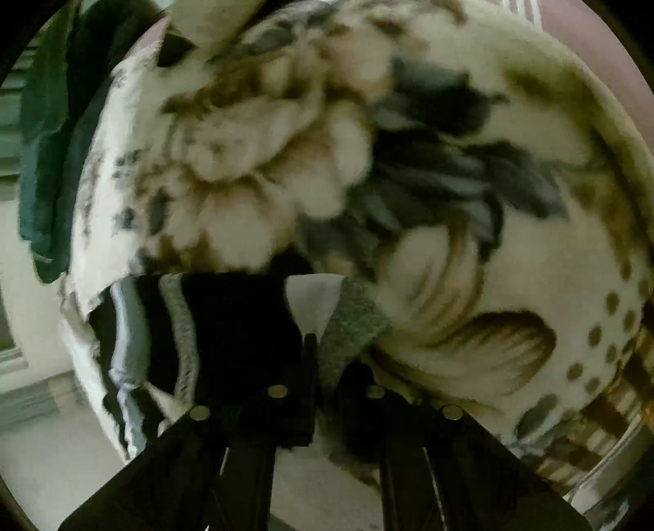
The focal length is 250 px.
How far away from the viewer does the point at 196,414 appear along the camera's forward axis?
0.068 metres
